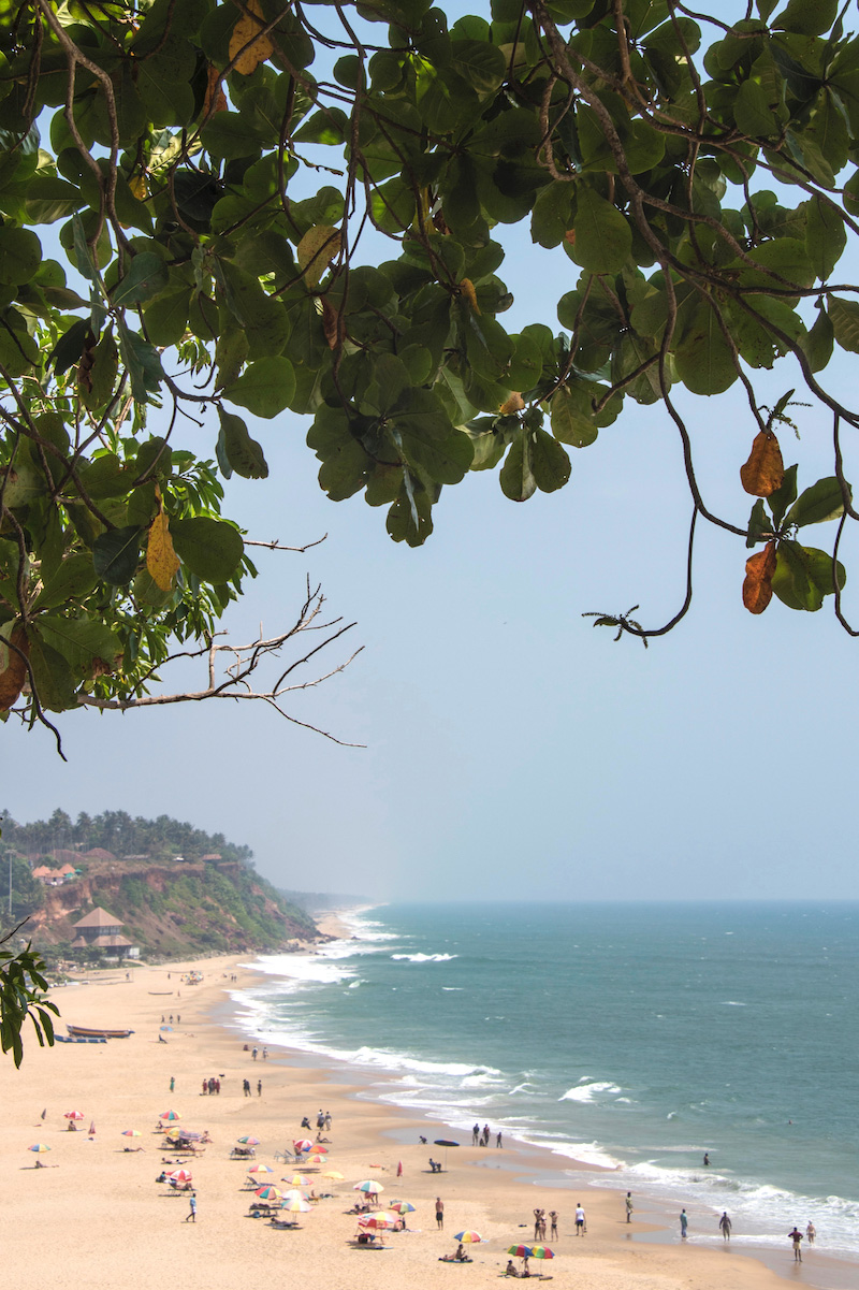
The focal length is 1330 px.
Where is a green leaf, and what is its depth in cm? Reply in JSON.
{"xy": [704, 354], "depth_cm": 251.8}
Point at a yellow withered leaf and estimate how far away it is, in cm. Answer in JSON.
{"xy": [161, 552], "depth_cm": 243.6}
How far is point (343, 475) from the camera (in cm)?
252.9
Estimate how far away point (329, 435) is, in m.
2.53
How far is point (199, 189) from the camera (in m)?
2.56
